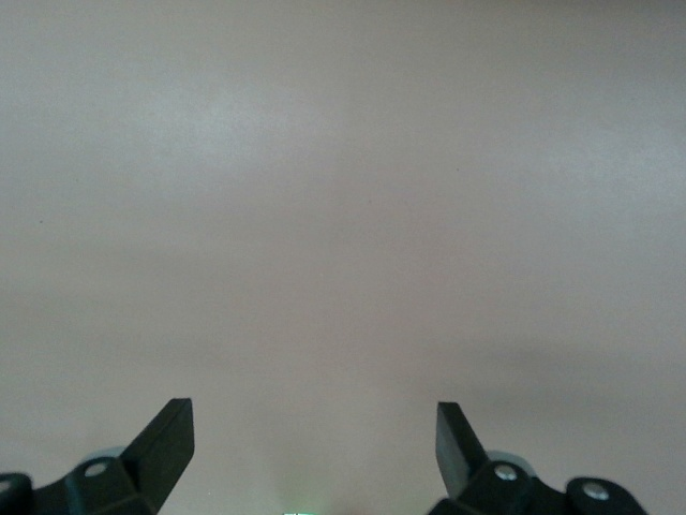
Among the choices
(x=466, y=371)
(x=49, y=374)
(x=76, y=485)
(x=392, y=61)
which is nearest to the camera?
(x=76, y=485)

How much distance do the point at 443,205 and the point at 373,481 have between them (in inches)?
17.02

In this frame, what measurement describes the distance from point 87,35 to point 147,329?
439mm

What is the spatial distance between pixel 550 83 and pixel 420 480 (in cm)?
60.1

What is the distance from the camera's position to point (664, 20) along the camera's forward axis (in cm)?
53.3

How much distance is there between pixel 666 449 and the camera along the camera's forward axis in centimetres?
59.4

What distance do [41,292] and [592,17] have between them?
0.89 m

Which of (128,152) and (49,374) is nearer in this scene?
(128,152)

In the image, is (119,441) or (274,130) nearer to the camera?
(274,130)

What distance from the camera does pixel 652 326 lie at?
57.7 cm

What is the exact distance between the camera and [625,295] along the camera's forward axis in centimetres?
57.5

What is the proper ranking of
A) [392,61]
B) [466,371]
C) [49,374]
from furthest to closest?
1. [49,374]
2. [466,371]
3. [392,61]

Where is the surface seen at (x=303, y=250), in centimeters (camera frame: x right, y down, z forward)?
(-6.1, -1.3, 60.4)

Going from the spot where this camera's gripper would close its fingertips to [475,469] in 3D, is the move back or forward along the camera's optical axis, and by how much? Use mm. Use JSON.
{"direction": "back", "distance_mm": 50}

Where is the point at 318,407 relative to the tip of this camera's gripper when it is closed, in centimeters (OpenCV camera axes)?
(-3.0, 16.5, 46.7)

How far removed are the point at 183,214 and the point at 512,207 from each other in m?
0.47

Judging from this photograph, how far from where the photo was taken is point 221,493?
0.66 m

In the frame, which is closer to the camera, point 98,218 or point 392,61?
point 392,61

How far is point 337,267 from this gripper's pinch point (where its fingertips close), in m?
0.44

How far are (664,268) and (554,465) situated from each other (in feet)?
1.06

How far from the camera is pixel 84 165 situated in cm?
61.6

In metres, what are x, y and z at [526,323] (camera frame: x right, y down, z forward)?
(0.259, 0.092, 0.590)

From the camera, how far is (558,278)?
580mm

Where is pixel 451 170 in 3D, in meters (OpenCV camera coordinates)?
(0.147, -0.124, 0.575)

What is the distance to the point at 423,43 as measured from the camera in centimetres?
55.8

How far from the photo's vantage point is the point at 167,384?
25.44 inches

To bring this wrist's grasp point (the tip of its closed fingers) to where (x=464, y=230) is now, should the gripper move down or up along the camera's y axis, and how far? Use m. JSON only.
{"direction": "up", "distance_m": 0.101}
